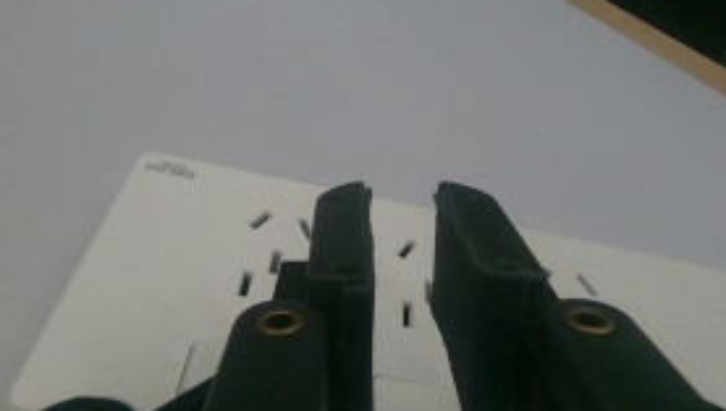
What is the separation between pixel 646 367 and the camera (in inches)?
2.44

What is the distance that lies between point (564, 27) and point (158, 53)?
26.3 centimetres

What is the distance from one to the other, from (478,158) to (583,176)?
5.3 cm

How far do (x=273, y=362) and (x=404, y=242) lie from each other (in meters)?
0.114

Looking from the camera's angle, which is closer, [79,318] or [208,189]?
[79,318]

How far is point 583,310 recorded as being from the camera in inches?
2.85

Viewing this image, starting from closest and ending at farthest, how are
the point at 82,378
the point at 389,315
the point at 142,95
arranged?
the point at 82,378 < the point at 389,315 < the point at 142,95

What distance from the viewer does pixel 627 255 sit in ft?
0.642

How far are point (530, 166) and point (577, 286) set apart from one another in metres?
0.096

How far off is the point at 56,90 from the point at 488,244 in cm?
20.2

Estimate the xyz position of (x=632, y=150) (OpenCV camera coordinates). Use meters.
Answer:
(0.138, -0.028, 0.296)

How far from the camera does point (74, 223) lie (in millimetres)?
180

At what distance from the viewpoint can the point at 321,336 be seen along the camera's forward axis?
0.068 meters

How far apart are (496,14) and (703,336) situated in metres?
0.250

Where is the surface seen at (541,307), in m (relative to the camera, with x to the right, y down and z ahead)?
(0.023, 0.013, 0.074)

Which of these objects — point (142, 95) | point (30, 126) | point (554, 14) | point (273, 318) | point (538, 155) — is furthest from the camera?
point (554, 14)

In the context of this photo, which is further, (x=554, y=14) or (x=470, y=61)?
(x=554, y=14)

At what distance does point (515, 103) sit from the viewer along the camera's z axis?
0.300m

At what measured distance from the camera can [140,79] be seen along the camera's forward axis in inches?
9.30

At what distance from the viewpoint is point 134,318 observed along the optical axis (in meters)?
0.135

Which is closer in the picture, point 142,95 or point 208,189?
point 208,189

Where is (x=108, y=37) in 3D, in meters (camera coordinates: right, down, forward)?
(-0.116, -0.076, 0.251)

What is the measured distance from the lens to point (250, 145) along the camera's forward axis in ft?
0.742
